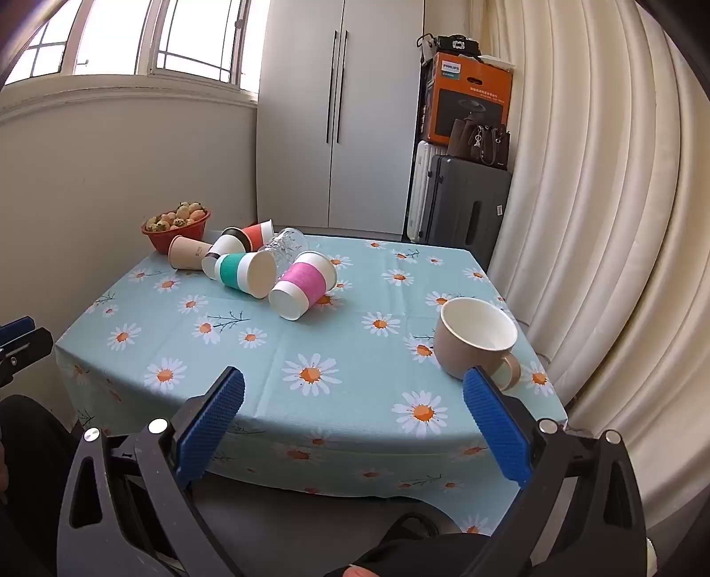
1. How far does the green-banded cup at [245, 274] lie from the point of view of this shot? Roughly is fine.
15 inches.
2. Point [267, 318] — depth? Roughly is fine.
15 inches.
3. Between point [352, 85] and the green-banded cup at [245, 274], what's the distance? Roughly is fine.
61 inches.
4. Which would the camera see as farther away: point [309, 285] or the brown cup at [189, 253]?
The brown cup at [189, 253].
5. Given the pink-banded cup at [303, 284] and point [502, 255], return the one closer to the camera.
The pink-banded cup at [303, 284].
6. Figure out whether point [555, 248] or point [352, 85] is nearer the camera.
Point [555, 248].
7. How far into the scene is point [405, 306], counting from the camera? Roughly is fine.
17 inches.
